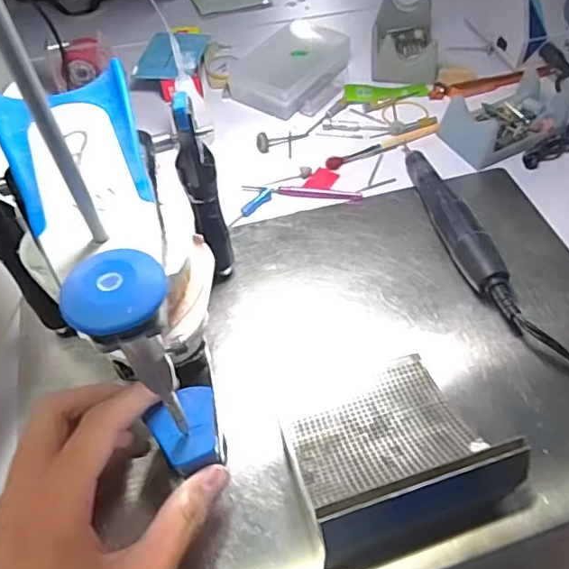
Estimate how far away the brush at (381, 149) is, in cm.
47.8
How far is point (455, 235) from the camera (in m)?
0.392
